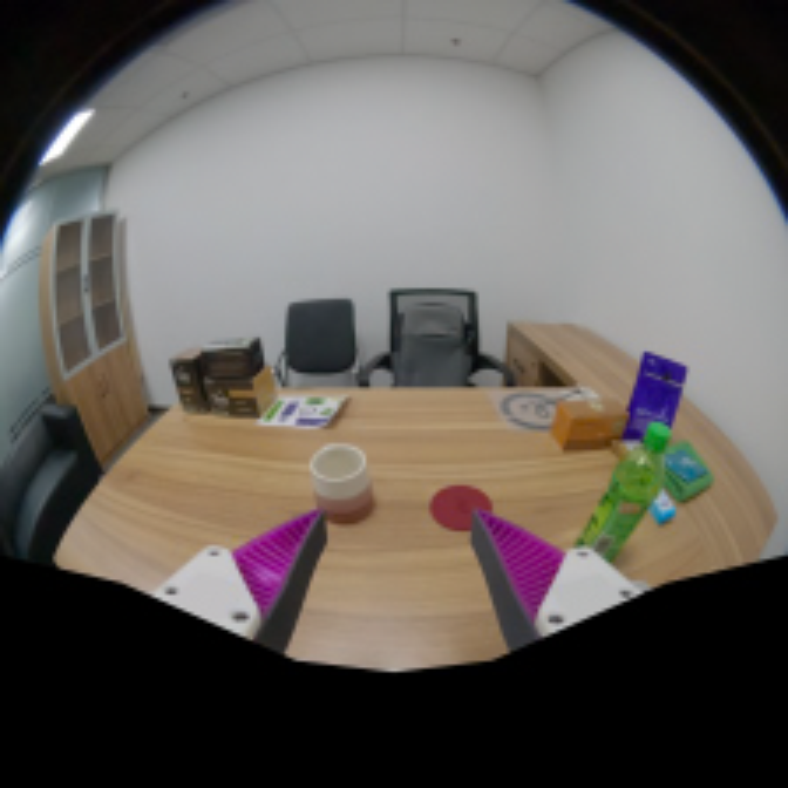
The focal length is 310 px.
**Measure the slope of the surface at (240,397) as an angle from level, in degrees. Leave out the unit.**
90

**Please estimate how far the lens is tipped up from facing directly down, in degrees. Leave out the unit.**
64

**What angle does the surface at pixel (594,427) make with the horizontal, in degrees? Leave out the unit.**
87

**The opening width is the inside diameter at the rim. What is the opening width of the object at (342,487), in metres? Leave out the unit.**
0.07

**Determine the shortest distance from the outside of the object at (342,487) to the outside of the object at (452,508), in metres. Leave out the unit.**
0.08

